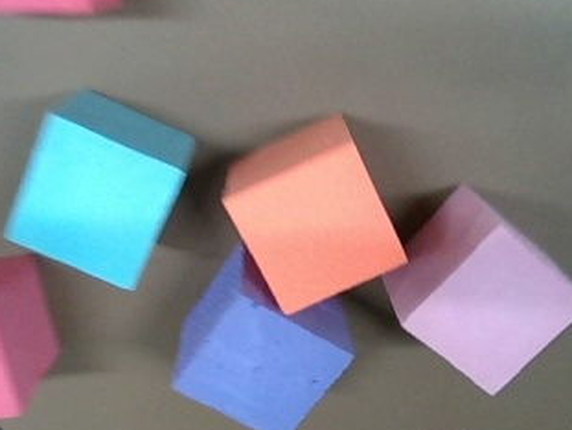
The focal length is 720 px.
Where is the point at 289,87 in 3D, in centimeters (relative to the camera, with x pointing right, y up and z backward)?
(0.1, 6.1, -34.1)

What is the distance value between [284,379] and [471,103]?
0.159 meters

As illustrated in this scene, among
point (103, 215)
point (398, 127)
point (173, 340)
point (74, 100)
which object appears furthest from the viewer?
point (173, 340)

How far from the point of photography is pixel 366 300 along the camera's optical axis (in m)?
0.380

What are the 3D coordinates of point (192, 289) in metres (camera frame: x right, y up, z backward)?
(-0.050, -0.039, -0.376)

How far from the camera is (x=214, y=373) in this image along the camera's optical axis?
324mm

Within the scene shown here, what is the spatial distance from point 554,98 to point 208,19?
170mm

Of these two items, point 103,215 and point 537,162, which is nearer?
point 103,215

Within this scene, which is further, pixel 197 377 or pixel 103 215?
pixel 197 377

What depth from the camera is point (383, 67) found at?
1.112 feet

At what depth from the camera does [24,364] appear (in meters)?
0.343

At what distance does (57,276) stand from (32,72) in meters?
0.107

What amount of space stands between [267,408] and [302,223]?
9.5 centimetres

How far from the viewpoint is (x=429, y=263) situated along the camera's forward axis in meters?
0.332

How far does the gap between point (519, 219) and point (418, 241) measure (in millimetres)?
56

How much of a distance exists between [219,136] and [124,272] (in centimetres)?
8.5

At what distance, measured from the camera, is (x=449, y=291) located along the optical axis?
31.3 centimetres

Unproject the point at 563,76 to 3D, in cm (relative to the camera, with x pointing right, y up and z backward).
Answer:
(13.2, 6.6, -34.3)

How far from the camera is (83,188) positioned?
0.293m

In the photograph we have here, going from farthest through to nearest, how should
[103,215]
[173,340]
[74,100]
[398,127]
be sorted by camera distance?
1. [173,340]
2. [398,127]
3. [74,100]
4. [103,215]

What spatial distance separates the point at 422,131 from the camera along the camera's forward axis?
0.350 m

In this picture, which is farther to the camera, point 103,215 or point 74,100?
point 74,100

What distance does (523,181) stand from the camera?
360 mm
